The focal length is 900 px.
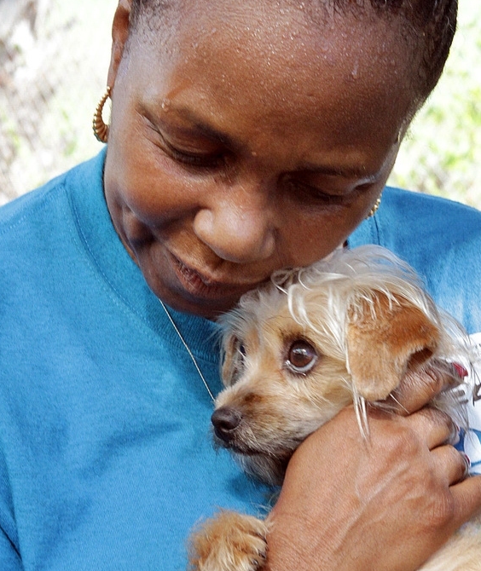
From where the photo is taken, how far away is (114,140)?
1.92 metres

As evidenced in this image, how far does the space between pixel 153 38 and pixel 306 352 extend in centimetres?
109

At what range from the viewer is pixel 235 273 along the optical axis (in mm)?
1918

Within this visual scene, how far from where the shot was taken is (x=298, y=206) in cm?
187

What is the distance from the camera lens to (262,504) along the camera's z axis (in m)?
2.19

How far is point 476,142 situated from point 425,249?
15.2 ft

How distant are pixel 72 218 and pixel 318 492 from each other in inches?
33.9

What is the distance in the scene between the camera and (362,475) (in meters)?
1.98

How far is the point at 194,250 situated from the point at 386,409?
2.23 feet

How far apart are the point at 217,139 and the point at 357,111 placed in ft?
0.87

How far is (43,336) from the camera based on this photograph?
1.98 metres

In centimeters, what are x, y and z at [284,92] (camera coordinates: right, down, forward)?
(8, -35, 161)

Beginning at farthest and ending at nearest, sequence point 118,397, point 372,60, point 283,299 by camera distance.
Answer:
point 283,299 > point 118,397 > point 372,60

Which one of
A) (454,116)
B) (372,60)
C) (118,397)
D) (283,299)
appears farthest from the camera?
(454,116)

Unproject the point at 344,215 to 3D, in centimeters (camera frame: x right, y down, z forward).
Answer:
(23, -15, 195)

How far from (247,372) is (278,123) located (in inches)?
40.6

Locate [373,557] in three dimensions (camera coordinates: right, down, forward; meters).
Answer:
(0.29, 0.59, 1.91)

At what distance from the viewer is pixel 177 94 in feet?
5.51

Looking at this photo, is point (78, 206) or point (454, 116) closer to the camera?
point (78, 206)

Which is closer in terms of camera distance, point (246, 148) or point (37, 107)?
point (246, 148)

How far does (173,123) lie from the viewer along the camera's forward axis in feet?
5.59

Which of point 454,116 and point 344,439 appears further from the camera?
point 454,116

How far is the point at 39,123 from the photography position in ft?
25.2
